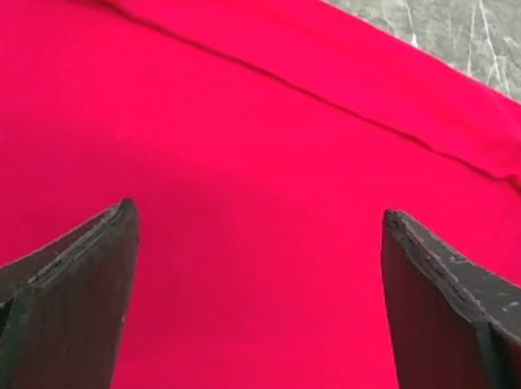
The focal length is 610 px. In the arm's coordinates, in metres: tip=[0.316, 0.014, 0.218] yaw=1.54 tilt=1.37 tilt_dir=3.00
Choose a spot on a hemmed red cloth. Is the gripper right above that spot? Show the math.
Hemmed red cloth: at (140, 66)
Spot straight below the gripper: (81, 334)
Gap right in the image ≈ 0.009 m
Gap up in the image ≈ 0.160 m
Image right, in the arm's axes = (cos(yaw), sin(yaw)) = (cos(1.54), sin(1.54)) = (0.031, 1.000)
Image up, in the arm's axes = (-sin(yaw), cos(yaw)) = (-1.000, 0.031)
Move = gap right · image right + gap up · image up = 0.009 · (0.031, 1.000) + 0.160 · (-1.000, 0.031) = (-0.160, 0.014) m
New position = tip + move = (0.316, 0.014) + (-0.160, 0.014) = (0.156, 0.028) m
Length of the move = √((-0.160)² + 0.014²) = 0.161 m
Lined up (within 0.02 m)? 0.161 ≥ 0.02, so no
